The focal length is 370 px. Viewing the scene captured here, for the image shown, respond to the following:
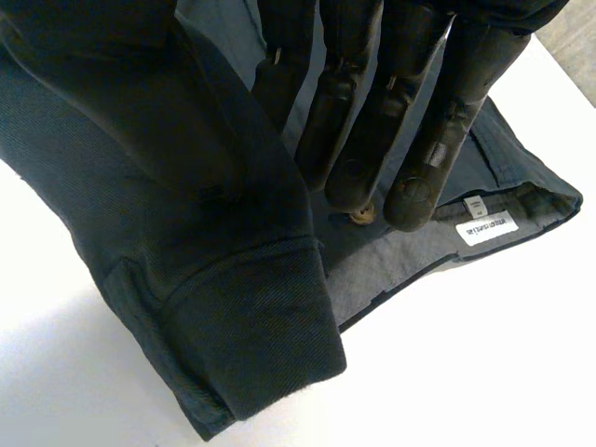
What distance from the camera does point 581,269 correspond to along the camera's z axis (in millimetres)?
306

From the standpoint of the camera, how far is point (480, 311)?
0.745ft

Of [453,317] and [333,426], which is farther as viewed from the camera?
[453,317]

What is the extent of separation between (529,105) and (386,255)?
0.357 m

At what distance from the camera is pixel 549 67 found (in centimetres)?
56.9

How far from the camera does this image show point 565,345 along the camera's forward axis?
0.249m

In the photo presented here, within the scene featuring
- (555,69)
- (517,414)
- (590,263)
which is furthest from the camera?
(555,69)

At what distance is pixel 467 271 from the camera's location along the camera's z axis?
0.239 metres

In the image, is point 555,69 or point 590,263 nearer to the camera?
point 590,263

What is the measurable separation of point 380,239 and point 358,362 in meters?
0.071

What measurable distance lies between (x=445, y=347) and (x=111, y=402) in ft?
0.546

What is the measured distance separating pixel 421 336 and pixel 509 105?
328mm

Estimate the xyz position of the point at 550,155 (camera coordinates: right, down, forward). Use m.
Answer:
(0.277, -0.071, 0.393)

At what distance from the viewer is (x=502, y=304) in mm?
240

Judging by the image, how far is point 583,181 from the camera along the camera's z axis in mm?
400

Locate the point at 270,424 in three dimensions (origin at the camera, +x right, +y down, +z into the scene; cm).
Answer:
(-1.0, 8.4, 15.1)

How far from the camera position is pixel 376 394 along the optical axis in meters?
0.175
